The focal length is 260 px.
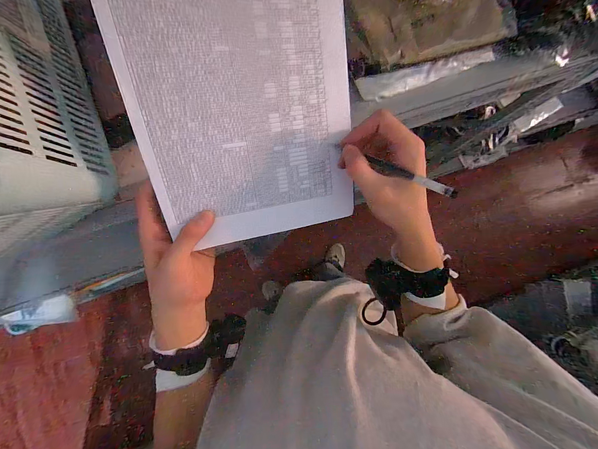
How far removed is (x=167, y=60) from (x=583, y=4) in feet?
1.996

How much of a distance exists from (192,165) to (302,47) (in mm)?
157

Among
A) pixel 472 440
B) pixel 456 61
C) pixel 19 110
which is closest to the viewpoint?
pixel 472 440

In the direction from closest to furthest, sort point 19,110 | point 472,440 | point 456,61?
1. point 472,440
2. point 19,110
3. point 456,61

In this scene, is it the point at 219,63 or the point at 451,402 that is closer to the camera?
the point at 451,402

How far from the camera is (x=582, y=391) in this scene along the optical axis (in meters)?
0.222

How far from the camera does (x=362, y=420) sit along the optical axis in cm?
19.8

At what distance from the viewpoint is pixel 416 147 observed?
251 mm

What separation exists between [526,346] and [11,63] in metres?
0.541

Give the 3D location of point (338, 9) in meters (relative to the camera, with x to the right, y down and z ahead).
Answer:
(0.038, -0.209, 0.253)

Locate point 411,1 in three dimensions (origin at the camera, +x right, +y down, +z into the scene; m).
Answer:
(0.170, -0.337, 0.394)

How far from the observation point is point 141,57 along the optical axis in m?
0.213

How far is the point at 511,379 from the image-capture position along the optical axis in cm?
24.9

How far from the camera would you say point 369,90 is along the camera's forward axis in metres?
0.410

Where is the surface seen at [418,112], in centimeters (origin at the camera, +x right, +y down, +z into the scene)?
(20.5, -19.2, 44.7)

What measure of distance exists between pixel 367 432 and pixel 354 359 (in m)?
0.076

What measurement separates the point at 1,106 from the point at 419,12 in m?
0.504

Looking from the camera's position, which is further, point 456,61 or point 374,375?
point 456,61

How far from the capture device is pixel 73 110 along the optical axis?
254 millimetres

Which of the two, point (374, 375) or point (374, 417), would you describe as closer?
point (374, 417)

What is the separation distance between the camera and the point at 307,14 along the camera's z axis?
24.7 cm

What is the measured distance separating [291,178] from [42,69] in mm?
249

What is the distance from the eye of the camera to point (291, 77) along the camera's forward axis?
256 mm
